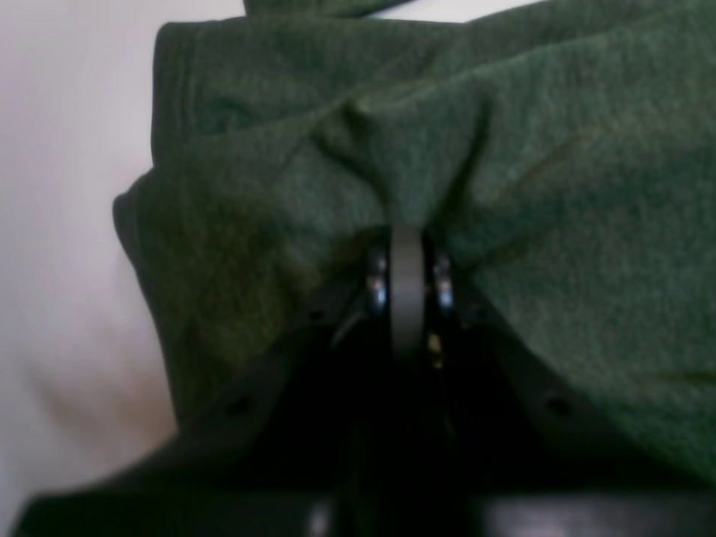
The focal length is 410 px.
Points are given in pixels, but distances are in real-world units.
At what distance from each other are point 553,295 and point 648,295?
2.6cm

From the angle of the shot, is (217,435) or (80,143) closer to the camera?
(217,435)

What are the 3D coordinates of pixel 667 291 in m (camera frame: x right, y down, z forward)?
(0.088, 0.006, 0.105)

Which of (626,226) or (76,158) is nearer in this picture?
(626,226)

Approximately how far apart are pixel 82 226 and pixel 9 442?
0.372ft

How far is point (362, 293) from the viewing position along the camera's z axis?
3.93 inches

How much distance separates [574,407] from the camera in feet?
0.20

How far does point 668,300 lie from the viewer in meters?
0.11

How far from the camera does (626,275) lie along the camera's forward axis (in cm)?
10.8

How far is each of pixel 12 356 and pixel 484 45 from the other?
10.21 inches

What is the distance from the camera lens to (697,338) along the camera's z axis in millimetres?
104

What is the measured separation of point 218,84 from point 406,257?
0.12 meters

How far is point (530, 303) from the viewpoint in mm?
119

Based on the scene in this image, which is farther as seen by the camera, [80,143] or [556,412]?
[80,143]

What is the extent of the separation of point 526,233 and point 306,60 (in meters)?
0.11

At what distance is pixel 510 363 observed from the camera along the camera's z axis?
0.07m

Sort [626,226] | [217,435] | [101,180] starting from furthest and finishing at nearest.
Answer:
[101,180] → [626,226] → [217,435]

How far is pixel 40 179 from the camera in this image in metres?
0.22

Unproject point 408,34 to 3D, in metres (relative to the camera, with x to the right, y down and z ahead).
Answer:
(0.019, -0.089, 0.154)

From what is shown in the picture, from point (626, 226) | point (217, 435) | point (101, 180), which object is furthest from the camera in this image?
point (101, 180)

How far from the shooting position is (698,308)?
0.10m

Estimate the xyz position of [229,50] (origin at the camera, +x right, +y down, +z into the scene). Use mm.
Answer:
(-53, -91, 177)
